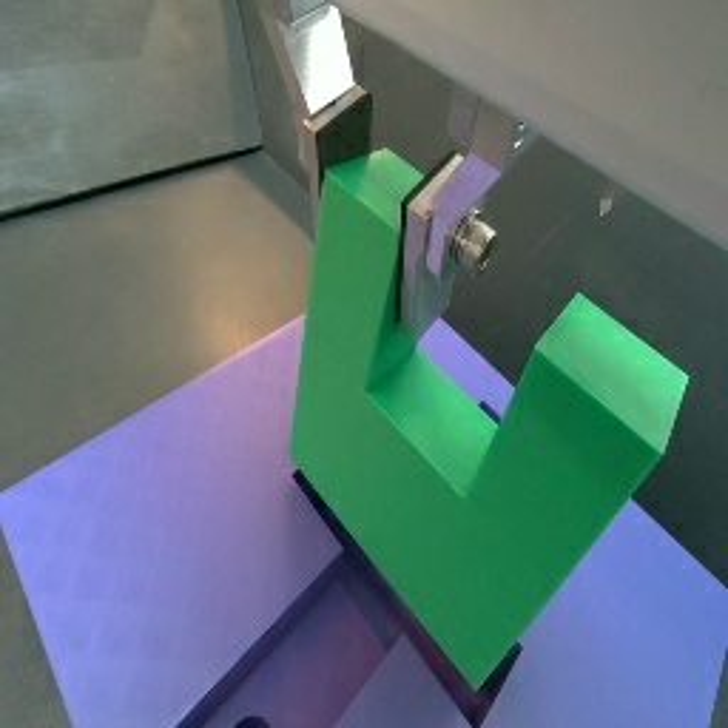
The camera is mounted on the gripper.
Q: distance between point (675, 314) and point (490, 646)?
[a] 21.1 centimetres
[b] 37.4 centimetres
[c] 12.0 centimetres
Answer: a
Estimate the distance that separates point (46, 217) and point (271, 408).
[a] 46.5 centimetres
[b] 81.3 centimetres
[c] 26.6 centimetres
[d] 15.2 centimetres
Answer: c
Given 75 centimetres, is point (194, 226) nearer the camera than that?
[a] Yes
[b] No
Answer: a
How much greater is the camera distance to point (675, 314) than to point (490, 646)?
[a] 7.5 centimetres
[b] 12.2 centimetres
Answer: b
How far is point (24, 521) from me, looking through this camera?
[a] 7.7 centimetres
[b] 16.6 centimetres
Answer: b
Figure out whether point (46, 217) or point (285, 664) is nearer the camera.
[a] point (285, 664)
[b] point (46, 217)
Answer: a
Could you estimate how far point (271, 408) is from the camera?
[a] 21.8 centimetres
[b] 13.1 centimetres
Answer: a
